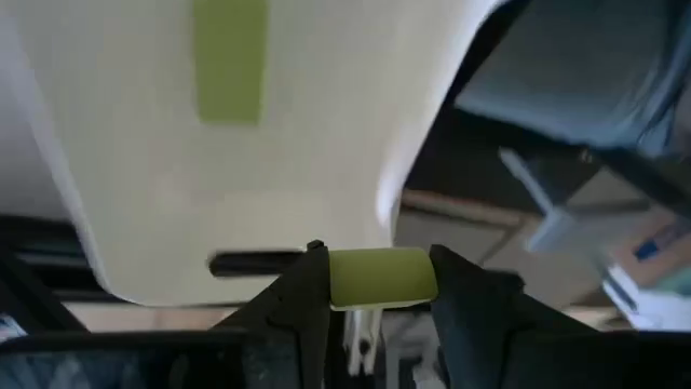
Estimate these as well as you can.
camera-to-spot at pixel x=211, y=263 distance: 19.0 centimeters
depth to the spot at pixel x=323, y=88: 19.3 centimeters
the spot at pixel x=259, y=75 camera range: 17.8 centimeters
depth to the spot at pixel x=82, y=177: 12.4 centimeters
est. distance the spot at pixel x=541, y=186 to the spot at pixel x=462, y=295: 63.9 centimeters
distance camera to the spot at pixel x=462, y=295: 7.8 centimeters
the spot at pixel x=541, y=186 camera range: 62.7 centimeters
